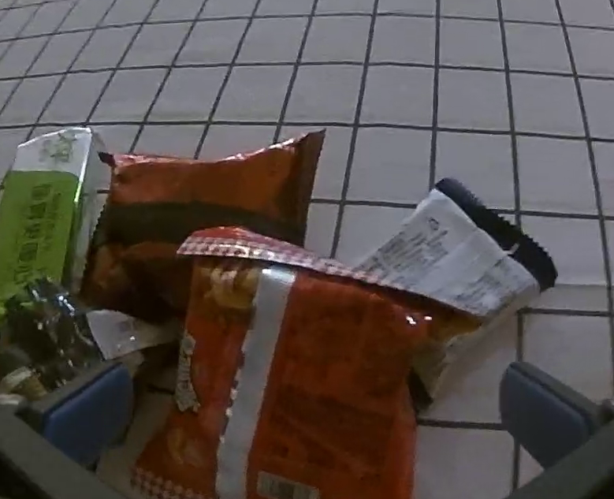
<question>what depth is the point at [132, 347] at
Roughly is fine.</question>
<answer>20 cm</answer>
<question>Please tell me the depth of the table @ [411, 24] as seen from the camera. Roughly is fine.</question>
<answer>32 cm</answer>
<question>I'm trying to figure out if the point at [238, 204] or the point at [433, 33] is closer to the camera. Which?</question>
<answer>The point at [238, 204]</answer>
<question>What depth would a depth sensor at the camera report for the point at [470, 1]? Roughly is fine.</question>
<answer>33 cm</answer>
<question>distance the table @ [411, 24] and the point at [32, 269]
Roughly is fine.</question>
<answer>25 cm</answer>
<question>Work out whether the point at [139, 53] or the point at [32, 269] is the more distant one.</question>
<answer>The point at [139, 53]</answer>
